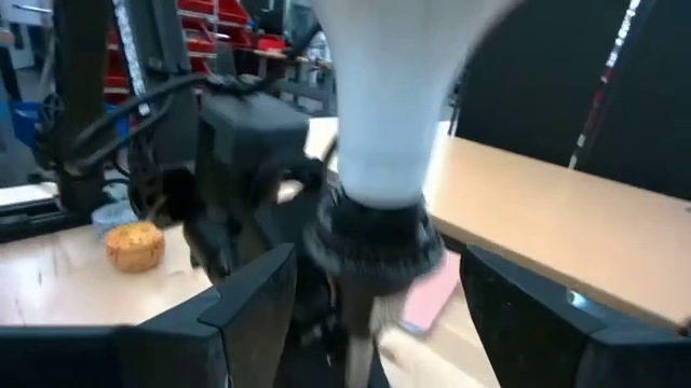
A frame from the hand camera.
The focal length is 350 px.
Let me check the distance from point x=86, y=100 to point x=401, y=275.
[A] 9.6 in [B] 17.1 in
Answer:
B
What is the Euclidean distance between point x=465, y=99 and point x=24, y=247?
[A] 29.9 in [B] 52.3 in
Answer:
B
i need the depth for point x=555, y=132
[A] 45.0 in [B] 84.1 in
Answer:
A
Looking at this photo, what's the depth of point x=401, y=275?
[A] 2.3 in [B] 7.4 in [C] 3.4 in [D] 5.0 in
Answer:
D
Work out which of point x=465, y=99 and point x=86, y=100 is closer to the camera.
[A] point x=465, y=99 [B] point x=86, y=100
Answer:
B
